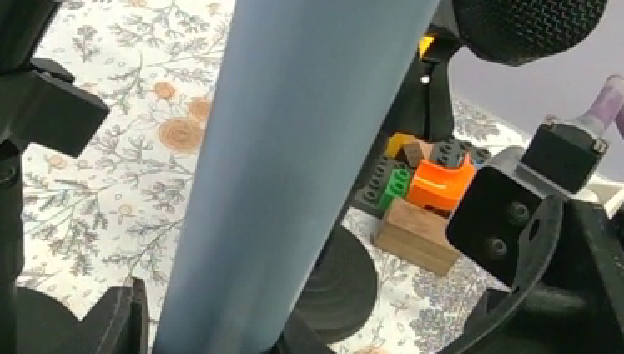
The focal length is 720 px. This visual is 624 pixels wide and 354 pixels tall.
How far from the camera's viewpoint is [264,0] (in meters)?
0.070

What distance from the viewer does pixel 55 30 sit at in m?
0.632

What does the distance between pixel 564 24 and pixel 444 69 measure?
0.102 meters

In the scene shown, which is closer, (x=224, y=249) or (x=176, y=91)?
(x=224, y=249)

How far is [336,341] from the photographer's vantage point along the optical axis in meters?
0.490

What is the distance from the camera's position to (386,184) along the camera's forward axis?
1.963 ft

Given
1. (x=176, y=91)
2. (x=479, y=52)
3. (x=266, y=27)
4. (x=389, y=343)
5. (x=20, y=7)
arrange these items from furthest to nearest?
(x=176, y=91) > (x=389, y=343) > (x=479, y=52) > (x=20, y=7) > (x=266, y=27)

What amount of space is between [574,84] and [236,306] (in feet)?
2.337

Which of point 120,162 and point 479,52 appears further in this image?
point 120,162

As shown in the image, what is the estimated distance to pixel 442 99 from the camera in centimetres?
36.5

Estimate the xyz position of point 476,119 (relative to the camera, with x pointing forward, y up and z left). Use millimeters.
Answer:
(723, 55, -154)

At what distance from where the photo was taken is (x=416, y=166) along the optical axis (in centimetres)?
61.3

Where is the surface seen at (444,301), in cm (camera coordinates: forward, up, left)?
(54.8, -9.3, -9.6)

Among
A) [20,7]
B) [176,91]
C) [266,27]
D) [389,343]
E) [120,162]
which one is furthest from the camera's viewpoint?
[176,91]

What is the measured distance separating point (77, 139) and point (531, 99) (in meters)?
0.588

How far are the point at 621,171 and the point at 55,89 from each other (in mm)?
622

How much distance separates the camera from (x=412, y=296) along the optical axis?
0.543 metres

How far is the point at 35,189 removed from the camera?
1.654 feet

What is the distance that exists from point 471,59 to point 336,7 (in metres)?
0.735

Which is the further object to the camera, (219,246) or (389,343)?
(389,343)

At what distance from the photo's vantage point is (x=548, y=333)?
190 millimetres

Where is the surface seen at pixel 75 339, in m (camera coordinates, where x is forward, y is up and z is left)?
(0.106, -0.025, 0.037)

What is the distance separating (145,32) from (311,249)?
61.5 cm
